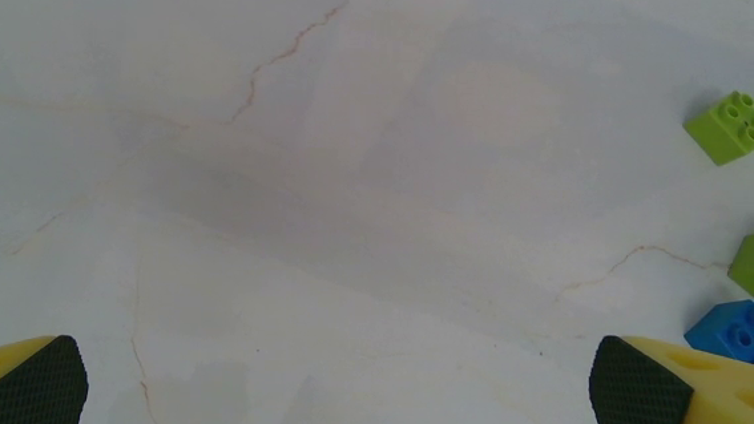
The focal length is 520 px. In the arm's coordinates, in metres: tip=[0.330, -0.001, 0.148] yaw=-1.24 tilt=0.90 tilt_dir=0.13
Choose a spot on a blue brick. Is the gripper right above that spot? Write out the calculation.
Blue brick: pixel (725, 328)
Where the gripper would land: (261, 388)
Error right in the picture: about 0.218 m
Error up in the picture: about 0.025 m
Picture right, in the arm's axes = (cos(yaw), sin(yaw)) = (cos(-1.24), sin(-1.24)) = (0.325, -0.946)
Picture up, in the arm's axes = (-sin(yaw), cos(yaw)) = (0.946, 0.325)
Move = error right * picture right + error up * picture up = 0.218 * (0.325, -0.946) + 0.025 * (0.946, 0.325) = (0.095, -0.198) m
Target = tip + move = (0.330, -0.001) + (0.095, -0.198) = (0.425, -0.199) m
Length of the move = sqrt(0.095^2 + (-0.198)^2) = 0.220 m
Lined up (within 0.02 m)? 0.220 >= 0.02, so no
